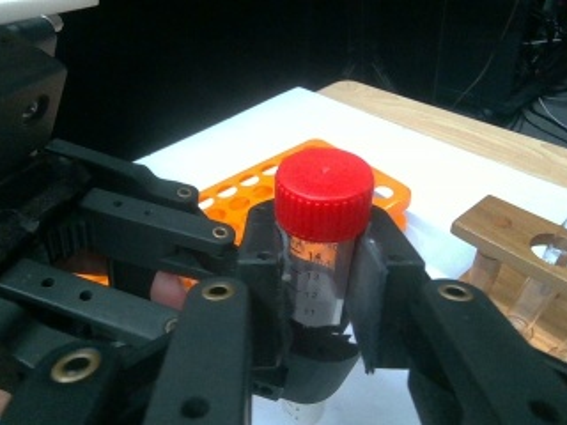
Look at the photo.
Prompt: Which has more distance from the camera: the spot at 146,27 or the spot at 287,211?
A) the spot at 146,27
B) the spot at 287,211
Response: A

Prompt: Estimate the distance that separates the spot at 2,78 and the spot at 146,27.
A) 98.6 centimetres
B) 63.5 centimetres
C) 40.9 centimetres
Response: A

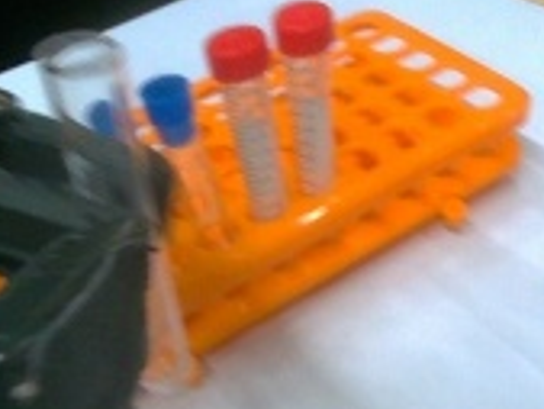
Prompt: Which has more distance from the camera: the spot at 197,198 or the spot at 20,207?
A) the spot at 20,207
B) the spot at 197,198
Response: B

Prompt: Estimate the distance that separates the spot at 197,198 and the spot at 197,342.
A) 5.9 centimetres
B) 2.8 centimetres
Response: A

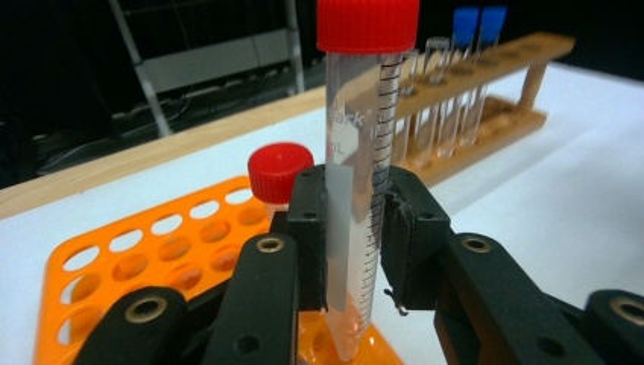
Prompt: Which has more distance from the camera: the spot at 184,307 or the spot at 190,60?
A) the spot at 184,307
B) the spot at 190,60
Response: B

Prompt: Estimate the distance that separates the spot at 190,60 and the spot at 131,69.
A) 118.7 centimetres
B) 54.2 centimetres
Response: B

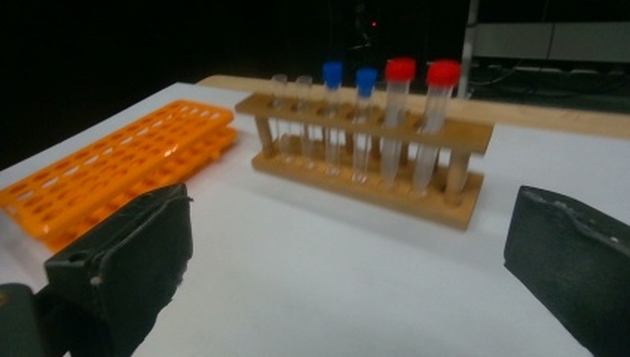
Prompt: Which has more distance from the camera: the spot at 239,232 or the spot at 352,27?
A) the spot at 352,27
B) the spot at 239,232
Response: A

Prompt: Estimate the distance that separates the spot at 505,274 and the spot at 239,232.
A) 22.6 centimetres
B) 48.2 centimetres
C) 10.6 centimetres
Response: A

